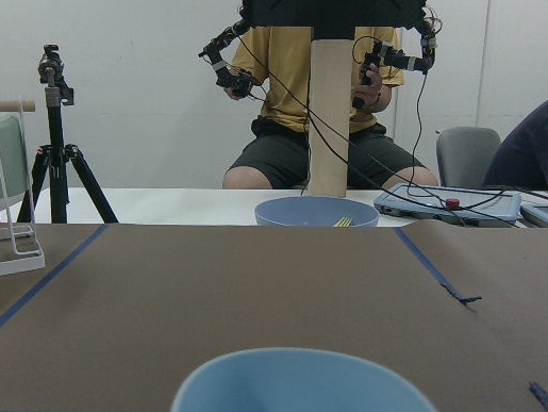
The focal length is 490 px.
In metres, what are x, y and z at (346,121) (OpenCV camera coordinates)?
(0.183, -0.214, 1.260)

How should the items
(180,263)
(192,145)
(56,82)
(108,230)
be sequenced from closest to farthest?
(180,263), (108,230), (56,82), (192,145)

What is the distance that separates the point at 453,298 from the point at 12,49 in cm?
253.0

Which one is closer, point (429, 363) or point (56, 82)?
point (429, 363)

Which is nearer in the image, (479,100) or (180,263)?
(180,263)

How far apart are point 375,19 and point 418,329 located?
95.1 cm

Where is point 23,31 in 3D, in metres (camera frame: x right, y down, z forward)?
(-1.214, -0.848, 2.345)

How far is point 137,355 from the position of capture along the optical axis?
368 mm

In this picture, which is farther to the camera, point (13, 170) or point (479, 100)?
point (479, 100)

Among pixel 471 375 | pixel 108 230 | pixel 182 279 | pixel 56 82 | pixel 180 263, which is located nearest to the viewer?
pixel 471 375

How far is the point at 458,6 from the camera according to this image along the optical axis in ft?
8.051

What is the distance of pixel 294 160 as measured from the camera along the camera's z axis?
152.3cm

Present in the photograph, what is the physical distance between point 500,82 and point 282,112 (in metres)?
1.450

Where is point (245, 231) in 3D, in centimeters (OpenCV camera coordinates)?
(-3.9, 3.4, 66.0)

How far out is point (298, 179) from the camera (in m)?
1.531

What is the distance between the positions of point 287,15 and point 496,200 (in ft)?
2.137

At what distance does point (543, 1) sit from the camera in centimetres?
247.3

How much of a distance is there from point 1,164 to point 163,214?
59.8cm

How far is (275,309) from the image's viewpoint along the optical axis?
44.4 centimetres

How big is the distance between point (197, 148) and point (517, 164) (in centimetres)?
154.7

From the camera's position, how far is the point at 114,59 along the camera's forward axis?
240.2 centimetres

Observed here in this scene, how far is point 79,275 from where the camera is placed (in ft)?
1.667

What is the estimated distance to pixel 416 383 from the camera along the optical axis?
34.1cm
